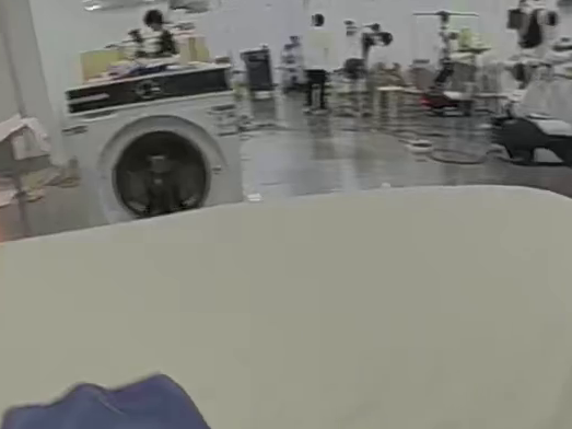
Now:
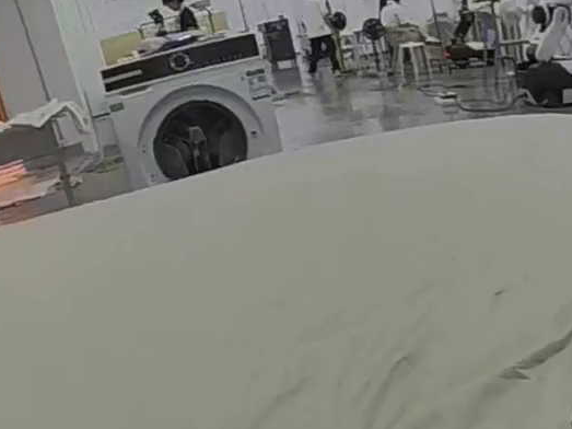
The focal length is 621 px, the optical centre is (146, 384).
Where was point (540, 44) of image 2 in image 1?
[519, 101]
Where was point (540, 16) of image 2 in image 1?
[521, 73]
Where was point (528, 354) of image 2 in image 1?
out of view
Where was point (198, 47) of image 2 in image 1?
[168, 76]
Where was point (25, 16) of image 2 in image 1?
[6, 22]
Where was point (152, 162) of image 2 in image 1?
[111, 189]
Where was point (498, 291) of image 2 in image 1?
[442, 428]
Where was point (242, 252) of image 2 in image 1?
[168, 333]
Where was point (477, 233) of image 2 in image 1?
[429, 342]
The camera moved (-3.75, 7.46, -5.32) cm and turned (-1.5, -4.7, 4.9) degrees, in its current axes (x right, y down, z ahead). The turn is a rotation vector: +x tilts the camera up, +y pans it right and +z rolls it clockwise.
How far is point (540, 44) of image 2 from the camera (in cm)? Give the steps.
Match in image 1: (519, 101)
Lens distortion: too large to triangulate
Depth ≈ 366.9 cm
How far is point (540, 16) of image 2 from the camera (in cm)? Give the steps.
Match in image 1: (521, 73)
Lens distortion: too large to triangulate
Depth ≈ 364.3 cm
